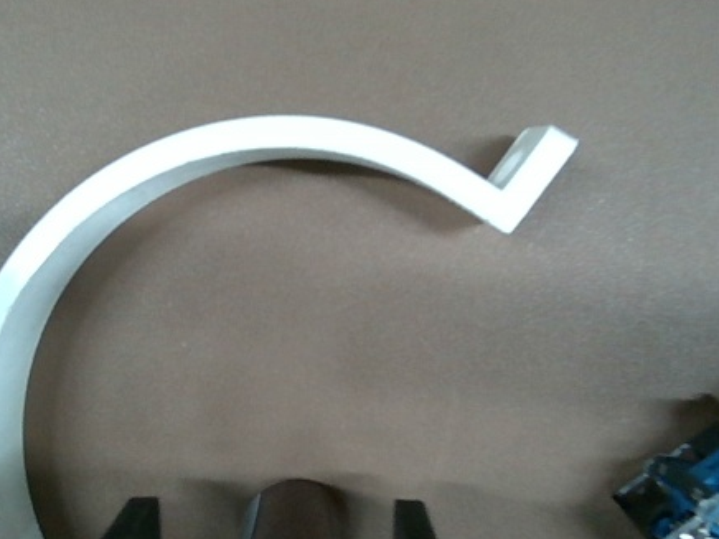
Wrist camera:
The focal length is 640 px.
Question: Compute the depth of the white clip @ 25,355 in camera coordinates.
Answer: 5.9 in

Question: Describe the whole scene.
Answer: A white curved piece with a bent, hook-like end lies on a plain brownish surface, running off the left side of the view. Part of a blue and dark object shows in the lower right corner. Along the bottom edge are dark shapes, including a rounded brown one between two black ones, which may be parts of the gripper.

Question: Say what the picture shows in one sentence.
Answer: A close view of a white, curved, hook-ended piece on a brownish surface, with part of a blue and dark object in the lower right corner.

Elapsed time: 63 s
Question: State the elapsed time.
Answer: 63 s

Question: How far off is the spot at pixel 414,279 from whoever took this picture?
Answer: 6.5 in

